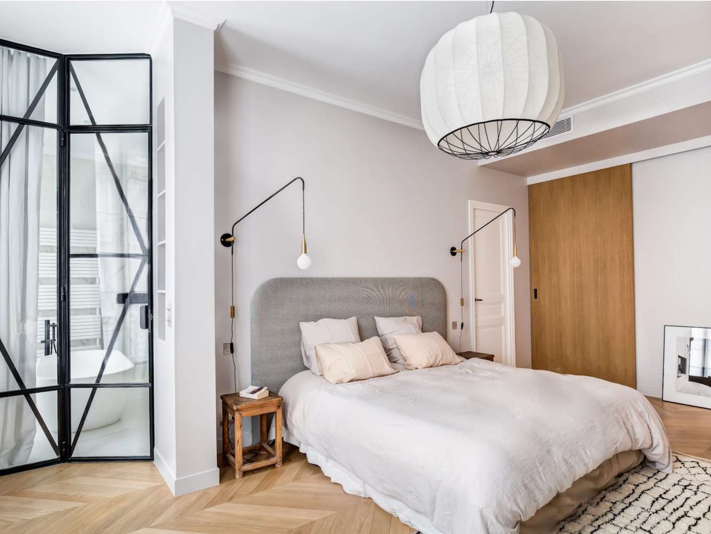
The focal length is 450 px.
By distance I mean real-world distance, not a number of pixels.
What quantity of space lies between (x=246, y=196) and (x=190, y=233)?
75 centimetres

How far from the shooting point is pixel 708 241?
13.7ft

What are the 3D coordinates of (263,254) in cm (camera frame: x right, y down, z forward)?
(-68, -9, 331)

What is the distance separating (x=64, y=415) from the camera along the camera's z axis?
290 centimetres

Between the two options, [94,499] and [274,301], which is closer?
[94,499]

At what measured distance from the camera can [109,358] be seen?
2.97m

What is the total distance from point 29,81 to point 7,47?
215 millimetres

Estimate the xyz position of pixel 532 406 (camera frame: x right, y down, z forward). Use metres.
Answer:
(0.93, 0.73, 2.35)

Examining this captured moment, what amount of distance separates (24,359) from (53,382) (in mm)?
227

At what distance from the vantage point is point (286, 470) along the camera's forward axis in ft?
9.28

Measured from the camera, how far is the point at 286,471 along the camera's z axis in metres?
2.82

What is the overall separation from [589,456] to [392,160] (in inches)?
113

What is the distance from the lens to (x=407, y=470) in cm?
207

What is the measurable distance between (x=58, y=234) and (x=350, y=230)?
83.3 inches

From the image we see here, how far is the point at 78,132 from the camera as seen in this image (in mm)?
2974

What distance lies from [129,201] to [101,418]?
4.83ft

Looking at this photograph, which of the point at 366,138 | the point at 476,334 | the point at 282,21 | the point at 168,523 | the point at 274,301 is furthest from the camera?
the point at 476,334

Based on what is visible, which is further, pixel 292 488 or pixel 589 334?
pixel 589 334

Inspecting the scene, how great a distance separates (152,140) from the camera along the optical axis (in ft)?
9.93

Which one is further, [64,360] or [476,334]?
[476,334]

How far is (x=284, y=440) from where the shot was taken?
3.05 meters

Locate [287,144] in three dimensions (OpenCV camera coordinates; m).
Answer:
(-0.53, -0.95, 3.47)

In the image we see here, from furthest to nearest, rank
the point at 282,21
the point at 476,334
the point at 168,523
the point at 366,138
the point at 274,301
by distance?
the point at 476,334
the point at 366,138
the point at 274,301
the point at 282,21
the point at 168,523
